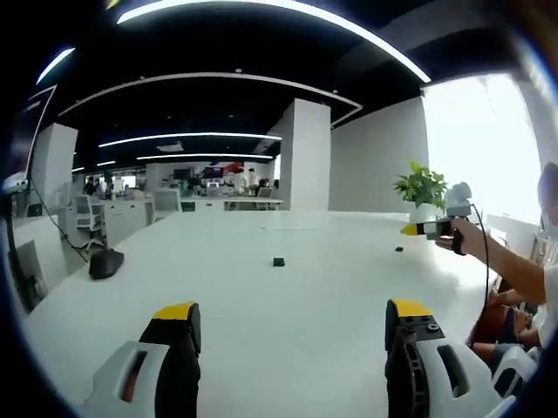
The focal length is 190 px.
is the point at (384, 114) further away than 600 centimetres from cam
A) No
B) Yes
A
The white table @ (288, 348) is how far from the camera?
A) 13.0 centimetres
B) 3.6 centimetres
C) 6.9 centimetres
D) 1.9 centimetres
A
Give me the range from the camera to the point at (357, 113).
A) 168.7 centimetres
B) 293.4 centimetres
B
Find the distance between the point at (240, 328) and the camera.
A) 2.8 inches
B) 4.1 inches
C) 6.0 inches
C
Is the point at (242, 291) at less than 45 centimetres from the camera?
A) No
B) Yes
B
